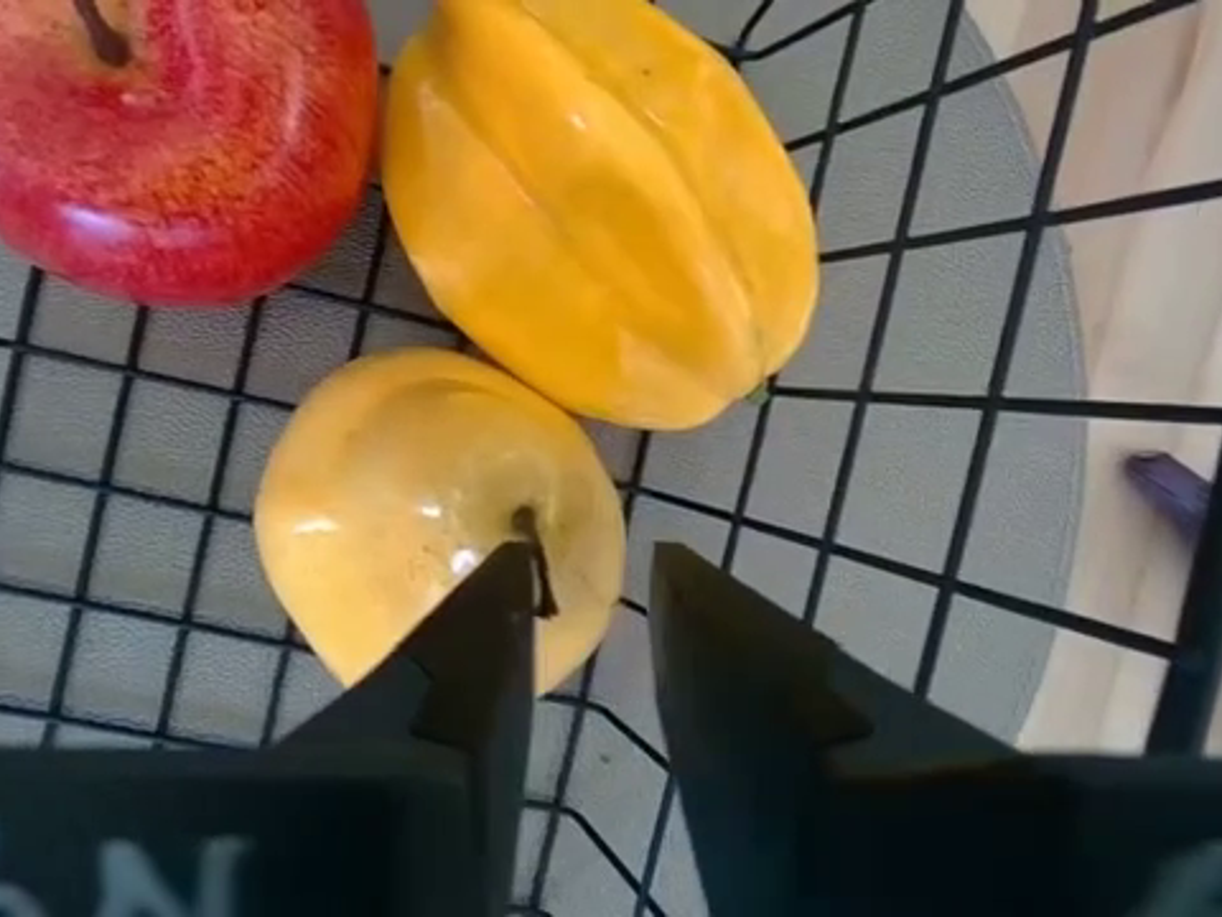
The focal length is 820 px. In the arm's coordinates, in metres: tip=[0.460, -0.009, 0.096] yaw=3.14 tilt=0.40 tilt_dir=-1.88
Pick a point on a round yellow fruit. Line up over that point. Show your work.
Round yellow fruit: pixel (390, 520)
Spot straight below the gripper: (545, 568)
Error right in the picture ≈ -0.025 m
Error up in the picture ≈ 0.008 m
Picture right, in the arm's axes = (cos(yaw), sin(yaw)) = (cos(3.14), sin(3.14)) = (-1.000, 0.002)
Picture up, in the arm's axes = (-sin(yaw), cos(yaw)) = (-0.002, -1.000)
Move = error right * picture right + error up * picture up = -0.025 * (-1.000, 0.002) + 0.008 * (-0.002, -1.000) = (0.025, -0.008) m
Goal = tip + move = (0.460, -0.009) + (0.025, -0.008) = (0.485, -0.017) m
Distance to move = sqrt(0.025^2 + (-0.008)^2) = 0.026 m
Already lined up (within 0.02 m)? 0.026 >= 0.02, so no
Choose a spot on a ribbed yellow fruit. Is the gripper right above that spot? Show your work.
Ribbed yellow fruit: pixel (609, 217)
Spot straight below the gripper: (545, 568)
Error right in the picture ≈ 0.012 m
Error up in the picture ≈ 0.060 m
Picture right, in the arm's axes = (cos(yaw), sin(yaw)) = (cos(3.14), sin(3.14)) = (-1.000, 0.002)
Picture up, in the arm's axes = (-sin(yaw), cos(yaw)) = (-0.002, -1.000)
Move = error right * picture right + error up * picture up = 0.012 * (-1.000, 0.002) + 0.060 * (-0.002, -1.000) = (-0.012, -0.060) m
Goal = tip + move = (0.460, -0.009) + (-0.012, -0.060) = (0.448, -0.069) m
Distance to move = sqrt((-0.012)^2 + (-0.060)^2) = 0.061 m
Lined up (within 0.02 m)? 0.061 >= 0.02, so no
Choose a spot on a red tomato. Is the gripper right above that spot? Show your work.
Red tomato: pixel (138, 128)
Spot straight below the gripper: (545, 568)
Error right in the picture ≈ -0.064 m
Error up in the picture ≈ 0.069 m
Picture right, in the arm's axes = (cos(yaw), sin(yaw)) = (cos(3.14), sin(3.14)) = (-1.000, 0.002)
Picture up, in the arm's axes = (-sin(yaw), cos(yaw)) = (-0.002, -1.000)
Move = error right * picture right + error up * picture up = -0.064 * (-1.000, 0.002) + 0.069 * (-0.002, -1.000) = (0.064, -0.069) m
Goal = tip + move = (0.460, -0.009) + (0.064, -0.069) = (0.524, -0.078) m
Distance to move = sqrt(0.064^2 + (-0.069)^2) = 0.094 m
Lined up (within 0.02 m)? 0.094 >= 0.02, so no
